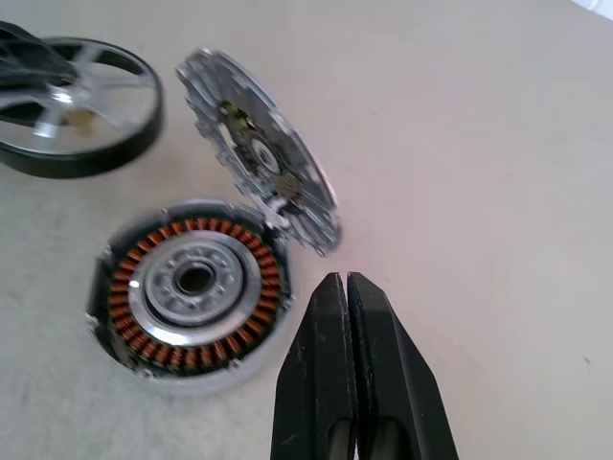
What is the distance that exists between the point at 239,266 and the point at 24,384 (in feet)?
0.339

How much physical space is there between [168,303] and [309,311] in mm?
101

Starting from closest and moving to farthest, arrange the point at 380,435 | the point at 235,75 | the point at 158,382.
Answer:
1. the point at 380,435
2. the point at 235,75
3. the point at 158,382

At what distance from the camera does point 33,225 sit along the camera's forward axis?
202 millimetres

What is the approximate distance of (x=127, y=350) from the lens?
156mm

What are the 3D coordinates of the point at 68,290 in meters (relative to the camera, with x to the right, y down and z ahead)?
(-0.116, 0.031, 0.186)

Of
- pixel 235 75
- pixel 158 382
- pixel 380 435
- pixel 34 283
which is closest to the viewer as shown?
pixel 380 435

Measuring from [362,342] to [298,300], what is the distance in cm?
12.0

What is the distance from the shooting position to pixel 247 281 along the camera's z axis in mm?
171

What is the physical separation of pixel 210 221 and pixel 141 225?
3.3 cm

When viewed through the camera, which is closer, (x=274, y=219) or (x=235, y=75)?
(x=235, y=75)

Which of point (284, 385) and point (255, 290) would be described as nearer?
point (284, 385)

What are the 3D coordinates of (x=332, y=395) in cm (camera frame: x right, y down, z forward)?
(0.5, 2.8, 6.2)

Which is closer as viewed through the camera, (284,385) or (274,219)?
(284,385)

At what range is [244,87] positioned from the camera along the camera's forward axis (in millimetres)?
119

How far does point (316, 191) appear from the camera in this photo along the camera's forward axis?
0.125 meters

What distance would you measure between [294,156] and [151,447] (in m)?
0.130

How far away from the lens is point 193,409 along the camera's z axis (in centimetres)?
16.1

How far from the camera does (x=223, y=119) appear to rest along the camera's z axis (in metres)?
0.155

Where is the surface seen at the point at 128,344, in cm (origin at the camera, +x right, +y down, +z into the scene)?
(-7.1, 4.8, 15.3)

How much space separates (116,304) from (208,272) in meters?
0.041

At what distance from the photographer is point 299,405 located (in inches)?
2.44

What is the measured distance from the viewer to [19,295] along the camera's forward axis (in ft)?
0.593
